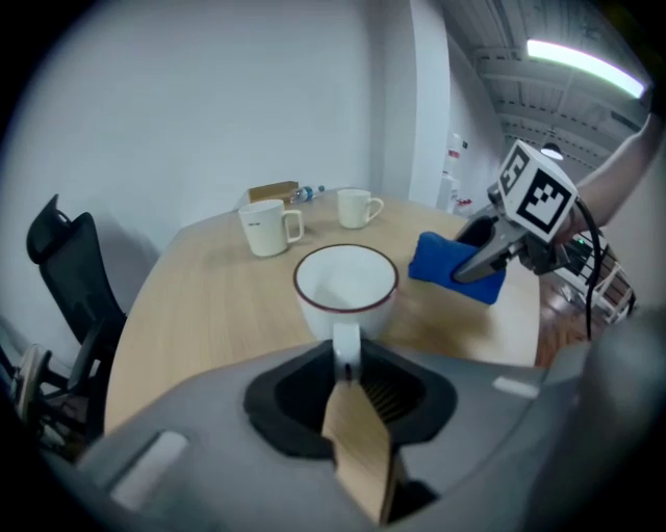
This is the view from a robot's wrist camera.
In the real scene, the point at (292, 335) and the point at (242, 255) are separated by 24.2 cm, point to point.
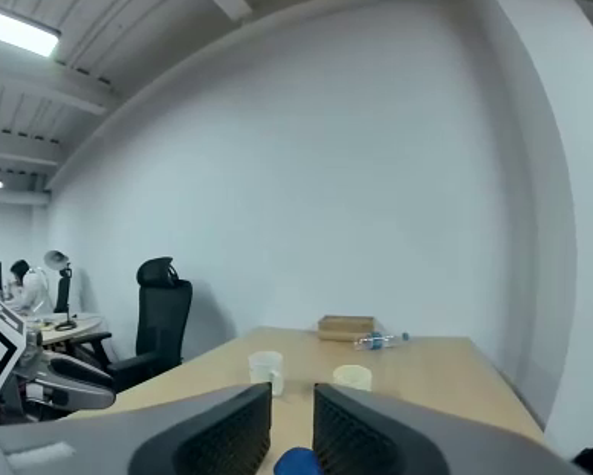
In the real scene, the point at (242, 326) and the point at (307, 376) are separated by 67.7 cm, point to point.
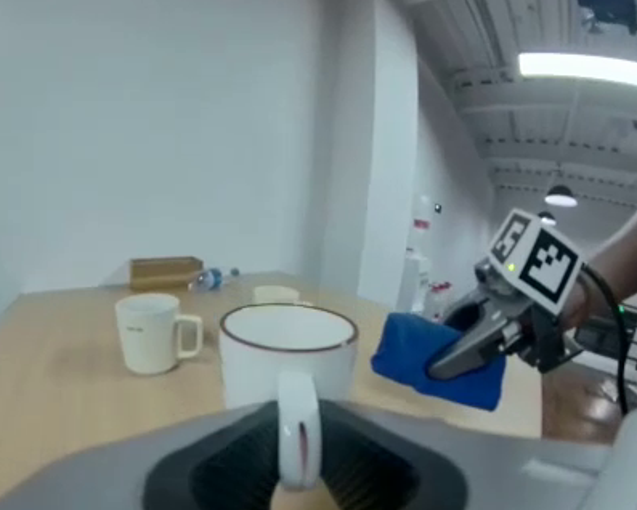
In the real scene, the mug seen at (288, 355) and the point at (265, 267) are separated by 98.0 cm, point to point.
